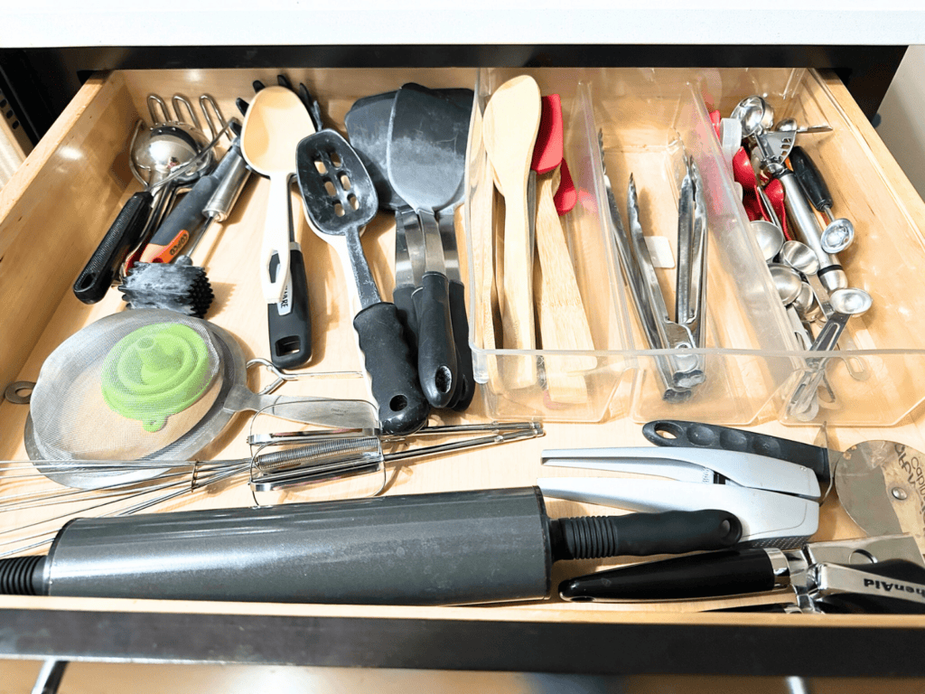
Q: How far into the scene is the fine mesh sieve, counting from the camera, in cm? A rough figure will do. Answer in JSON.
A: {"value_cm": 49}
